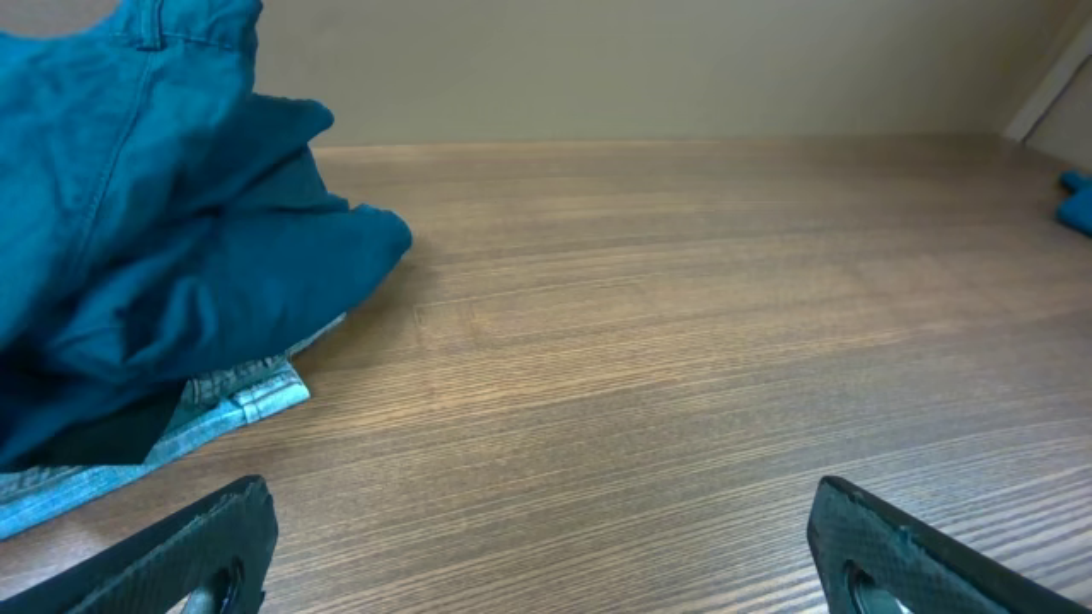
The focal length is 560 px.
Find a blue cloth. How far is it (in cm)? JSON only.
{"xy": [188, 254], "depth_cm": 25.7}
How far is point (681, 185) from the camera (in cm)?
58.3
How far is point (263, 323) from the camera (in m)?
0.27
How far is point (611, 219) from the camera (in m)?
0.51
